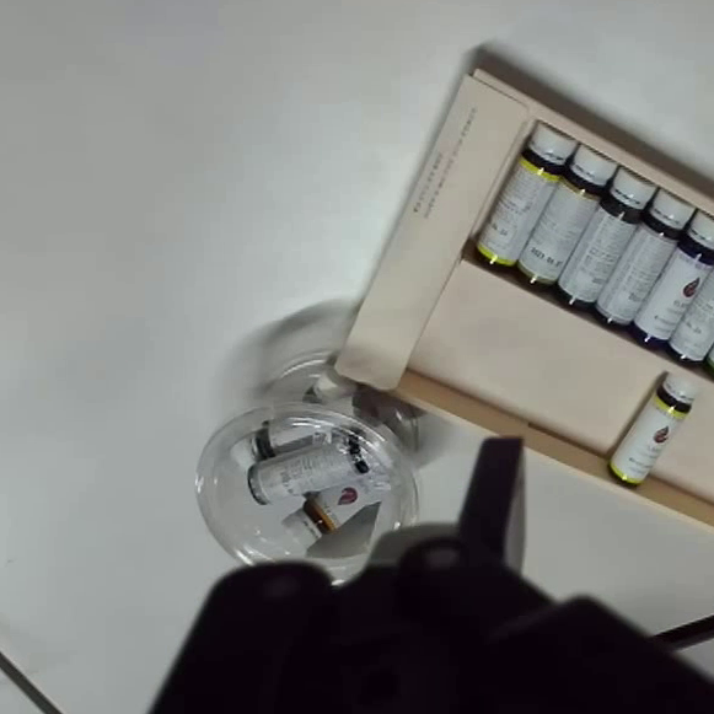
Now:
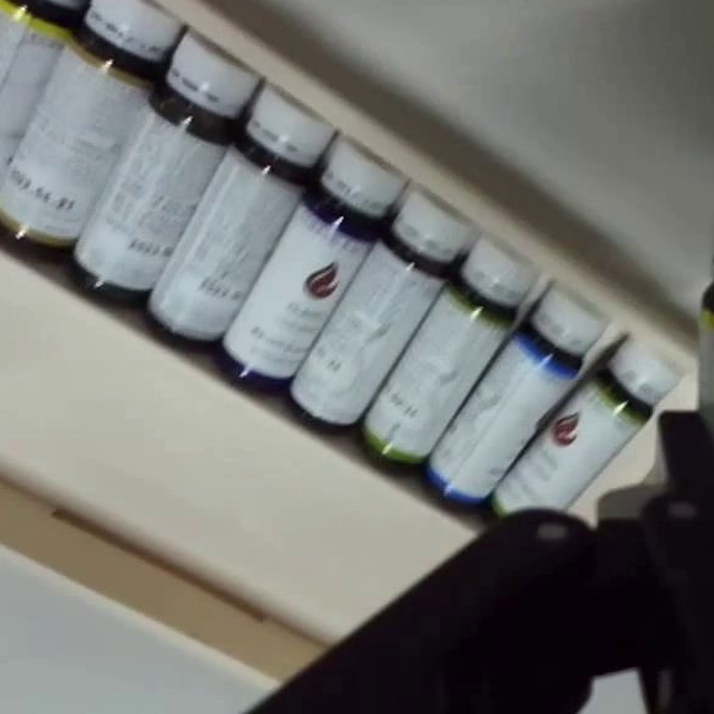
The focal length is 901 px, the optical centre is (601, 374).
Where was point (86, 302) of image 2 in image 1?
[565, 311]
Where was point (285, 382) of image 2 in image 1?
[667, 341]
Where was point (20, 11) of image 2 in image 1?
[540, 170]
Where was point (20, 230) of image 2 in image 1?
[533, 278]
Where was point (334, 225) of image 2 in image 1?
[697, 258]
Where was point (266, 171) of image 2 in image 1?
[661, 234]
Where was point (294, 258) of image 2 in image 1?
[676, 277]
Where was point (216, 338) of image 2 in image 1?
[630, 322]
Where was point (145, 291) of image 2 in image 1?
[594, 302]
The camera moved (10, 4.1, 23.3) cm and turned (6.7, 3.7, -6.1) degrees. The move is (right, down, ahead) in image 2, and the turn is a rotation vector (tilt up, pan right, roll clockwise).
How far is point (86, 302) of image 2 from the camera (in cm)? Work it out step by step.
In image 1: (565, 311)
Lens distortion: small
Without the rotation = (565, 311) rotated by (-6.7, -3.7, 6.1) degrees = (508, 410)
Disparity in x = 508 - 86 = 422 px
Pixels from centre = 508 - 601 = -93 px
Depth = (focal length * move right - pixels from centre * move ahead) / disparity = (901 * 10 - (-93) * 23.3) / 422 = (9010 - (-2166.9)) / 422 = 11176.9 / 422 = 26.5 cm
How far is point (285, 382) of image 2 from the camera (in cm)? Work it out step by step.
In image 1: (667, 341)
Lens distortion: small
Without the rotation = (667, 341) rotated by (-6.7, -3.7, 6.1) degrees = (606, 450)
Disparity in x = 606 - 285 = 321 px
Pixels from centre = 606 - 601 = 5 px
Depth = (focal length * move right - pixels from centre * move ahead) / disparity = (901 * 10 - 5 * 23.3) / 321 = (9010 - 116.5) / 321 = 8893.5 / 321 = 27.7 cm
